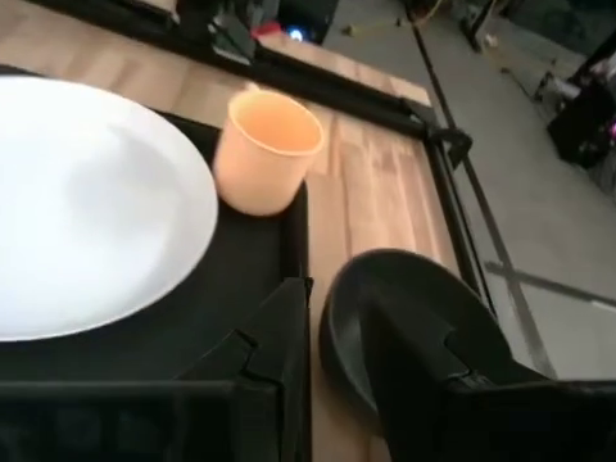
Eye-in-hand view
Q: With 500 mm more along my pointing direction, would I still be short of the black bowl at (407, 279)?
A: Nope.
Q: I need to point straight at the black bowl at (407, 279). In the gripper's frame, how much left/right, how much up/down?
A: 8.0 cm right, 10.7 cm down.
